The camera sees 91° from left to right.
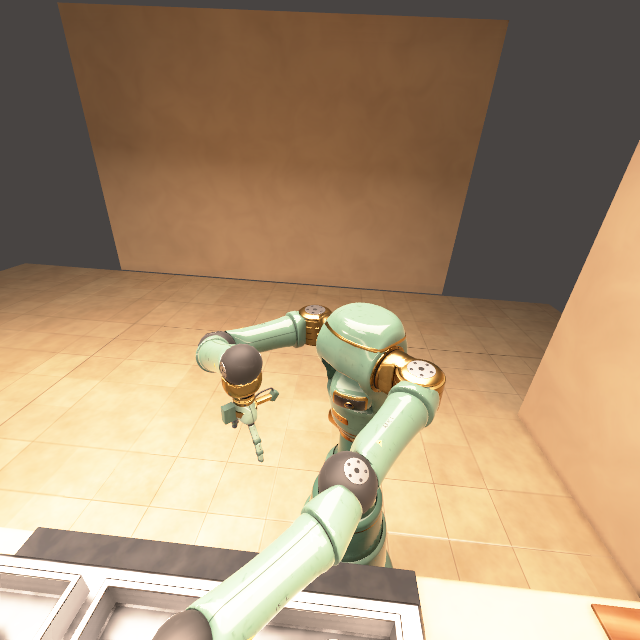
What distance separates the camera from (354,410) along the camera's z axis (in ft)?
2.539

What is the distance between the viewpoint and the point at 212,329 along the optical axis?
3239 millimetres

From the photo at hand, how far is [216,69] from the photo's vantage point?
3508mm

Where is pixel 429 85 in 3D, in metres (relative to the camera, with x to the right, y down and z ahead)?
(1.189, -2.547, 3.426)

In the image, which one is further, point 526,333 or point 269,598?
point 526,333

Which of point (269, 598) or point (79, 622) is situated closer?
point (269, 598)

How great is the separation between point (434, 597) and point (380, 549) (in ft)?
1.728

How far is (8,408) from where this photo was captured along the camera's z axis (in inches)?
84.03

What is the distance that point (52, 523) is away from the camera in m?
1.503

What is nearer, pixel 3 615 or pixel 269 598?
pixel 269 598

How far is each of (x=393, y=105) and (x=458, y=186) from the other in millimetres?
1203

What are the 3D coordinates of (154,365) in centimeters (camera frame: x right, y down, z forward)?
(-138.8, 38.2, 264.6)

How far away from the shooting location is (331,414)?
90.5cm

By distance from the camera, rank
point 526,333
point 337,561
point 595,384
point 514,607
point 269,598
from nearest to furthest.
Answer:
point 269,598 < point 337,561 < point 514,607 < point 595,384 < point 526,333

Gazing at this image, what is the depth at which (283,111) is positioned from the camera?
11.933 feet

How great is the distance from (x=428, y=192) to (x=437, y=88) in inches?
41.51

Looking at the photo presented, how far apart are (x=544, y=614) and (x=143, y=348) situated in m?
3.063

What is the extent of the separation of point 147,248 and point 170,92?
1.968 meters

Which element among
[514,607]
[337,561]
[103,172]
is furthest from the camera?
[103,172]

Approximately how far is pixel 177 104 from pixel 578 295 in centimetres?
437.4

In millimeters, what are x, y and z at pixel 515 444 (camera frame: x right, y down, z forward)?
(1296, 825, 2090)

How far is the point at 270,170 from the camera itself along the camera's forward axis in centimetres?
392.7

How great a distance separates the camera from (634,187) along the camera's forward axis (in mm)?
1546
